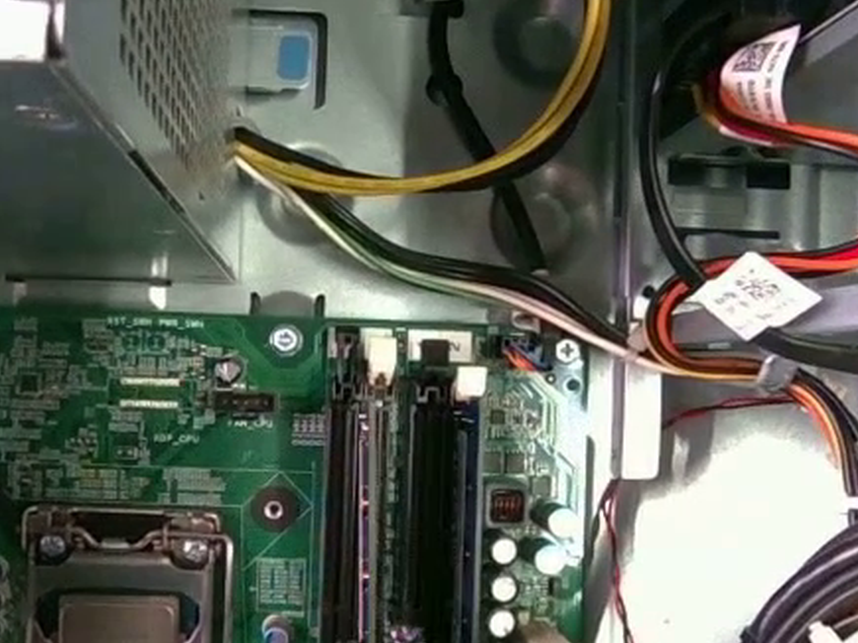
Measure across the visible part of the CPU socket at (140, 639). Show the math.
Actual size ~ 5.0 cm
Edges: (26, 639), (229, 639)
Apparent size = 229 - 26 = 203 px
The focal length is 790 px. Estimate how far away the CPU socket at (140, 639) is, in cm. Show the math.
Depth = focal length * actual size / apparent size = 790 * 5.0 / 203 = 19.5 cm
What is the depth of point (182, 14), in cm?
11.3
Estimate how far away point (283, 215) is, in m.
0.211
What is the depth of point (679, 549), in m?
0.218
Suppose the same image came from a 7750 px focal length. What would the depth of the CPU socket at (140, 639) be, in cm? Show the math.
Depth = focal length * actual size / apparent size = 7750 * 5.0 / 203 = 190.9 cm
